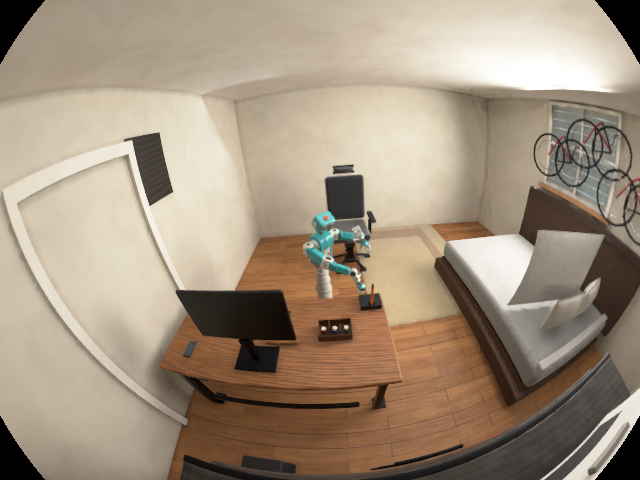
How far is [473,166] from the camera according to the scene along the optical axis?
3.50 metres

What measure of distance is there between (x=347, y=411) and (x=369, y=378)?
0.75 m

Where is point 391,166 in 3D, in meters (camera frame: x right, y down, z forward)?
(1.272, -1.308, 3.625)

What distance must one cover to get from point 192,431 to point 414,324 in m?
2.51

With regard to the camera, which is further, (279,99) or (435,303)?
(279,99)

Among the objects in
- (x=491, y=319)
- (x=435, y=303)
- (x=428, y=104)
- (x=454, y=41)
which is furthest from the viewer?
(x=428, y=104)

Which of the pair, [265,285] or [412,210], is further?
[412,210]

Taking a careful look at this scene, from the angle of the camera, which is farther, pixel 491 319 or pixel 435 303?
pixel 435 303

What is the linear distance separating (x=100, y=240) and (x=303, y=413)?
6.617 feet

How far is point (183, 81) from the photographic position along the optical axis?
1.40 metres

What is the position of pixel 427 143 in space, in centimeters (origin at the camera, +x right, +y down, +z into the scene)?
(193.6, -173.8, 337.3)

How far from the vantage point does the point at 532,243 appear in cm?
228.0

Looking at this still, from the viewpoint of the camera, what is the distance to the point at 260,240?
14.026 ft

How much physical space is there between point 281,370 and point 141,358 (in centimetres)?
112.6

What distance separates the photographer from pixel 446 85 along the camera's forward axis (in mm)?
2508

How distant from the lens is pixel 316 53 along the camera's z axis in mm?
1476

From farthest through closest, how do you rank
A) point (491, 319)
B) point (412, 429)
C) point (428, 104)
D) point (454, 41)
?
point (428, 104) → point (491, 319) → point (412, 429) → point (454, 41)

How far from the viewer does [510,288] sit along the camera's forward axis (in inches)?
64.75

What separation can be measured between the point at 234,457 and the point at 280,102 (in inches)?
178.36

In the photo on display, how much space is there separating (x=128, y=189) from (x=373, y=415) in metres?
2.63

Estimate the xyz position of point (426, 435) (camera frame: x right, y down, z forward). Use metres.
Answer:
(0.839, 1.540, 1.096)

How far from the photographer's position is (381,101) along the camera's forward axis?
3.07 meters

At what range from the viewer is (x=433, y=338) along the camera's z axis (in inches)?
76.21
